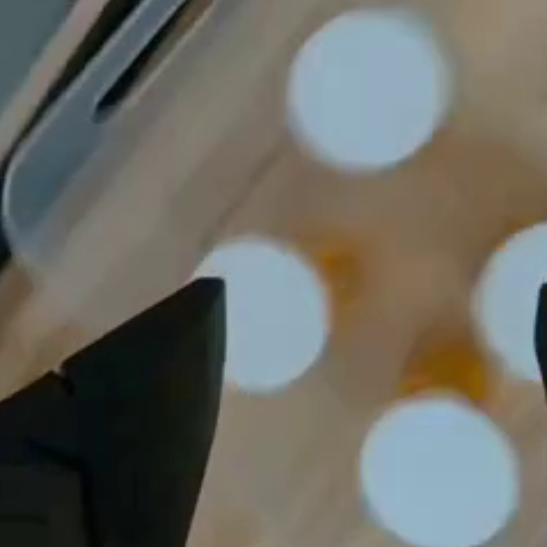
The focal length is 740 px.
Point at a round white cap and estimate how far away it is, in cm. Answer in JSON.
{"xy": [438, 458], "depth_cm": 20.8}
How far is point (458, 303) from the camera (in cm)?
27.5
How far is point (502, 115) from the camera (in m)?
0.268
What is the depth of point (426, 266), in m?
0.277
